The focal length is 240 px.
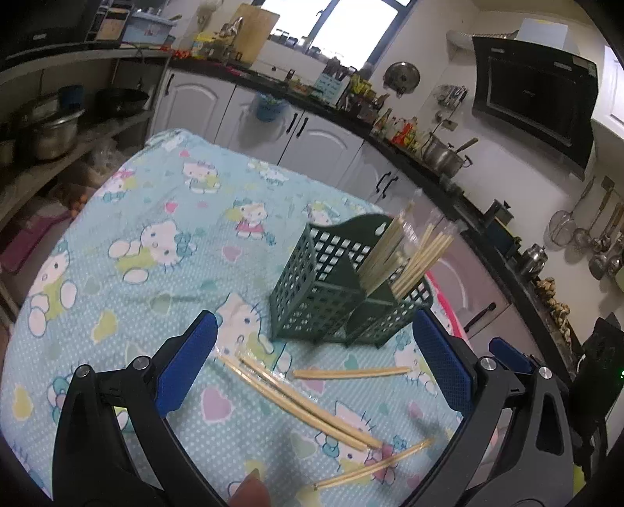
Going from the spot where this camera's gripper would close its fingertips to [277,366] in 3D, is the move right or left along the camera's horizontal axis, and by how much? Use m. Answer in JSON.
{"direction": "left", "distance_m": 0.037}

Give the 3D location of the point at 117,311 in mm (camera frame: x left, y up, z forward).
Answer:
(205, -66, 186)

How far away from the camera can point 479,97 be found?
1.026 meters

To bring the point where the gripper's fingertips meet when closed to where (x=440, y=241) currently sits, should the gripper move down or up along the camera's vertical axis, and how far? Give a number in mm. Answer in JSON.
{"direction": "up", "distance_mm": 44}

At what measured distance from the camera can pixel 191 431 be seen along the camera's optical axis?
146mm

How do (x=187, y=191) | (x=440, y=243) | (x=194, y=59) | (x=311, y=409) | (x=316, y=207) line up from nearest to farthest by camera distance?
(x=311, y=409)
(x=440, y=243)
(x=187, y=191)
(x=316, y=207)
(x=194, y=59)

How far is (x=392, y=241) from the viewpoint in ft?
0.600

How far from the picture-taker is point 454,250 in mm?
680

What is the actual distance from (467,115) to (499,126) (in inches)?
12.43

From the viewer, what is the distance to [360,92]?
5.026 feet

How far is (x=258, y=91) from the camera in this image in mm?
1072

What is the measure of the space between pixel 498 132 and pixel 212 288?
1679 mm

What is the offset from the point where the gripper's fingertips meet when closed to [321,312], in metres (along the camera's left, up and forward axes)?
(-0.011, -0.032, 0.118)

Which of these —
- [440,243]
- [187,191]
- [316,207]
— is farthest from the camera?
[316,207]

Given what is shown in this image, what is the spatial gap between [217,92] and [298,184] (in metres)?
0.910

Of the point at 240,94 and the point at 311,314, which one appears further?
the point at 240,94

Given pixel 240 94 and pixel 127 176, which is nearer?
pixel 127 176

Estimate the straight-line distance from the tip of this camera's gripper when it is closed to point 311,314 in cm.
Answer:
12.7

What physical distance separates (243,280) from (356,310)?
0.151 meters

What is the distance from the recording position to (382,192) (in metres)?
1.114

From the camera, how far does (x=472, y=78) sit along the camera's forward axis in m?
1.201

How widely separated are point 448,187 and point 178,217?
1005 millimetres

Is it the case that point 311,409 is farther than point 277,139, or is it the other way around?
point 277,139

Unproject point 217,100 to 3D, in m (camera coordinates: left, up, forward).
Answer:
(0.511, 0.808, 1.054)

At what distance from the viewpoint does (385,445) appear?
0.207m

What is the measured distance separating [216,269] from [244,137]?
1175 millimetres

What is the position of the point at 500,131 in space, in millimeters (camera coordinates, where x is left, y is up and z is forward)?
(-1176, 732, 1014)
